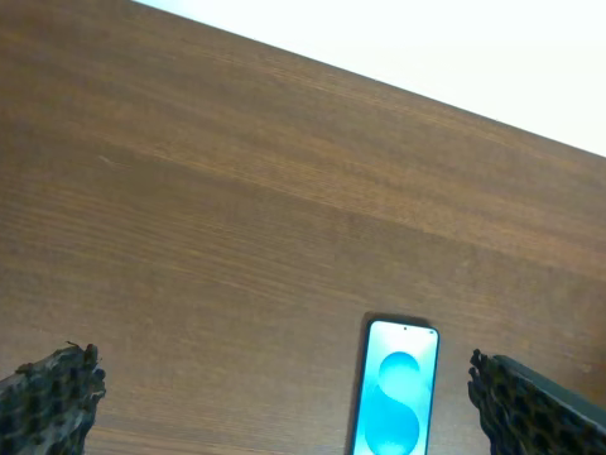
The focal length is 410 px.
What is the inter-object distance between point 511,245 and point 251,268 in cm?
29.2

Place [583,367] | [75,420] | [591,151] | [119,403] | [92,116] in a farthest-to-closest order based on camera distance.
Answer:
[591,151] > [583,367] > [92,116] > [119,403] > [75,420]

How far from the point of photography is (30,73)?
380 millimetres

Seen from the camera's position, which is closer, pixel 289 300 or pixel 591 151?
pixel 289 300

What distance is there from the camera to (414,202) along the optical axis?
17.52 inches

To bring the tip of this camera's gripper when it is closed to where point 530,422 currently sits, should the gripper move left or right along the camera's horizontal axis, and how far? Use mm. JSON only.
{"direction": "right", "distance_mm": 47}

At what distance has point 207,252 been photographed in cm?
39.3

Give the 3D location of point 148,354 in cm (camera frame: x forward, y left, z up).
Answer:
(37.0, 14.1, -11.6)

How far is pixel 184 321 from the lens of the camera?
380mm

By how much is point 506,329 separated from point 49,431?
46.4cm

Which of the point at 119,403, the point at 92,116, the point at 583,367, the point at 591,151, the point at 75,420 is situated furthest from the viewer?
the point at 591,151

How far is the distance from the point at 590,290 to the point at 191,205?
0.459 m

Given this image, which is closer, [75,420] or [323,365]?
[75,420]

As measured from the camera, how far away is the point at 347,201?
42.9cm

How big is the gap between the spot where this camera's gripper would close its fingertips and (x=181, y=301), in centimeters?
31.0

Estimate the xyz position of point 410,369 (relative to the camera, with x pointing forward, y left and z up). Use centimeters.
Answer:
(41.1, -10.8, -14.2)

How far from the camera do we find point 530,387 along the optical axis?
0.263ft

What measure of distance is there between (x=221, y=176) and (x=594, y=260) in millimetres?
439

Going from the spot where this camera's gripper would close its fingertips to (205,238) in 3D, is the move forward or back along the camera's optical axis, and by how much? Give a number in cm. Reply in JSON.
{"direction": "forward", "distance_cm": 29.9}

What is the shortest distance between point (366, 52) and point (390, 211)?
6.46 inches

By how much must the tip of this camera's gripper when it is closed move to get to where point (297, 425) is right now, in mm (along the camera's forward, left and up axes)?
(294, 3, -154)

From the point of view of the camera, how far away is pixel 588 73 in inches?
14.73

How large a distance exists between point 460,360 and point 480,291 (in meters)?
0.077

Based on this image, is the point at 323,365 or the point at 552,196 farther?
the point at 552,196

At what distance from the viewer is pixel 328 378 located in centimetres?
40.1

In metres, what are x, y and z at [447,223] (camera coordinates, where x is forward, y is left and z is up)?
(0.450, -0.158, 0.005)

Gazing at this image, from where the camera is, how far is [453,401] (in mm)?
425
